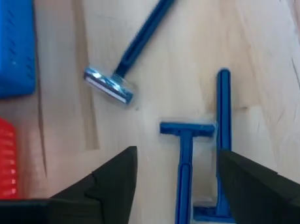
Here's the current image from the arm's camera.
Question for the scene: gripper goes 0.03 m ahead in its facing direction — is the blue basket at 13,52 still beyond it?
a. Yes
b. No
a
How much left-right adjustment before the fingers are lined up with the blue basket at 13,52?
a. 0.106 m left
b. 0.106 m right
a
